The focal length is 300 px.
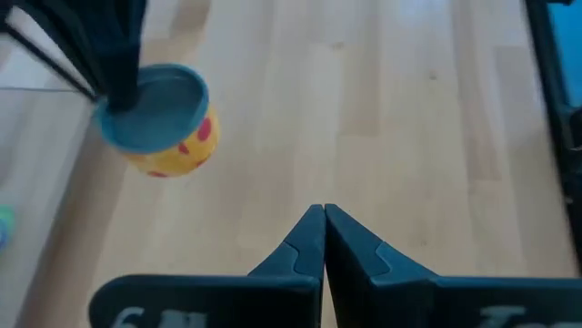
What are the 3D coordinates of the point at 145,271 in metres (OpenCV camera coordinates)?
(-0.149, 0.105, 0.295)

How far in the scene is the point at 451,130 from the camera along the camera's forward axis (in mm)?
336

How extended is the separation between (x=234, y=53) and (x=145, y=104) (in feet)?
0.762

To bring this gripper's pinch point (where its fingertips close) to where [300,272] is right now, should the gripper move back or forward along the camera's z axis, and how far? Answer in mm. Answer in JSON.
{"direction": "back", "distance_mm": 50}

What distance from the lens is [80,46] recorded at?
15.6 centimetres

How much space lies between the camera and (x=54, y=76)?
38.4 centimetres

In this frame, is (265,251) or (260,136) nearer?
(265,251)

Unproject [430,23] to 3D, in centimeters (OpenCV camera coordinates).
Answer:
(18.3, -19.3, 39.1)

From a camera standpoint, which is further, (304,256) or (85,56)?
(85,56)

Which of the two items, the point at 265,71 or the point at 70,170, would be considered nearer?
the point at 70,170

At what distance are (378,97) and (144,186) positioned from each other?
29.0cm

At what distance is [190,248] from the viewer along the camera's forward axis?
30.2 cm

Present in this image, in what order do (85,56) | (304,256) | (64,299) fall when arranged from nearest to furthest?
(304,256) → (85,56) → (64,299)

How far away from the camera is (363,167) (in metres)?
0.325

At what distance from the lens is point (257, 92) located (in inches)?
14.29

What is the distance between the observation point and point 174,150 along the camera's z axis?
0.531 ft

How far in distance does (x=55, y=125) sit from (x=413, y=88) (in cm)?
40.3

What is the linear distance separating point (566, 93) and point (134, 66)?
440 mm

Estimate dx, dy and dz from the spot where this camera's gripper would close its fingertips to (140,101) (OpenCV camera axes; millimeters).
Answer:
(-105, -60, 72)

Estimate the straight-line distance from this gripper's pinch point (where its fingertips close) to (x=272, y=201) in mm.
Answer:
209

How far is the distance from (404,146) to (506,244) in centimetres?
14.0

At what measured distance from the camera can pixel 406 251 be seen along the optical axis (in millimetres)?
293

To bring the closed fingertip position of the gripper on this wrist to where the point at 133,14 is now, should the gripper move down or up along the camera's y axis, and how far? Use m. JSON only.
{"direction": "up", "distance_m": 0.102}

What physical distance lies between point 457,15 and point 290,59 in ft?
0.776

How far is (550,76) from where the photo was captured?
34.6 cm

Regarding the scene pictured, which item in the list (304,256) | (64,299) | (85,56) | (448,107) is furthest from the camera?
(448,107)

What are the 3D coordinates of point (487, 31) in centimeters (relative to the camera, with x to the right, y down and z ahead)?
(25.5, -17.8, 38.2)
